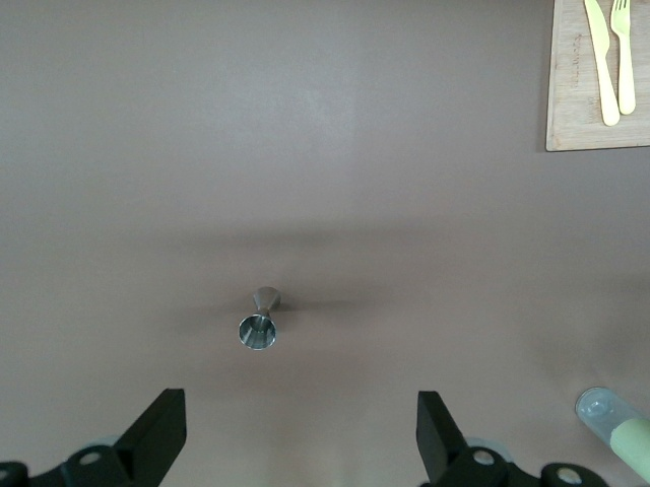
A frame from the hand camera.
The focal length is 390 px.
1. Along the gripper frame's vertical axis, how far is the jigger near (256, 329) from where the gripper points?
7.0 centimeters down
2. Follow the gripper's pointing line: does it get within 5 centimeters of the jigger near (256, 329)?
no
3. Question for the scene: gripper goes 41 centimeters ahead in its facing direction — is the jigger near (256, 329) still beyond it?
no
